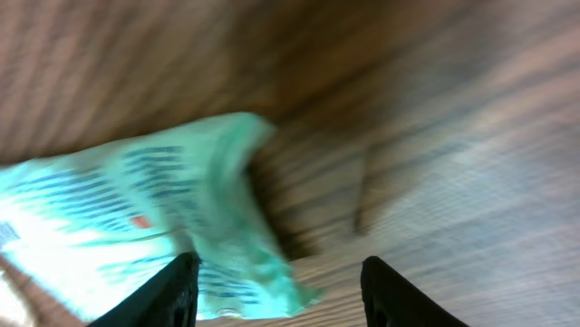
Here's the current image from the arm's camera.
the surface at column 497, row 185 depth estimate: 0.086 m
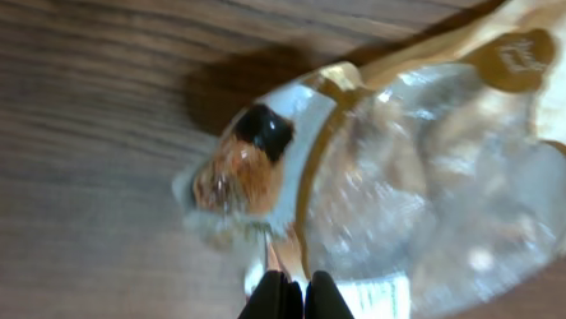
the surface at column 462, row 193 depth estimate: 0.151 m
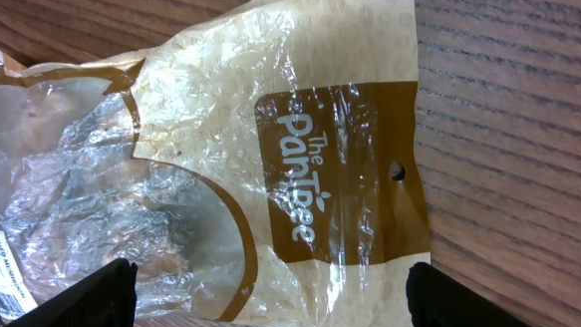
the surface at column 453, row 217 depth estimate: 0.134 m
